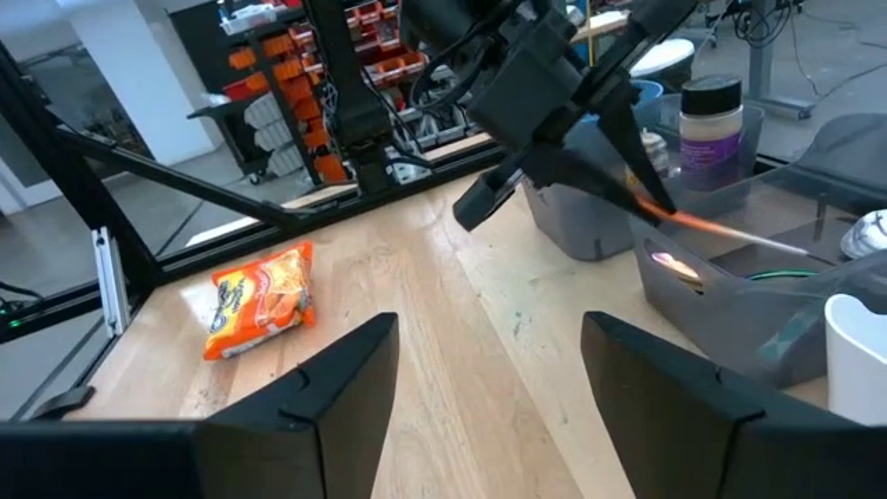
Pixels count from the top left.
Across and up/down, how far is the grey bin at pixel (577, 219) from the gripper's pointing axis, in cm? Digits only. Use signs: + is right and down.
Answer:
(+10.1, +5.4)
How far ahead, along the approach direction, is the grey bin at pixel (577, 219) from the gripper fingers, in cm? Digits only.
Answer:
27.4
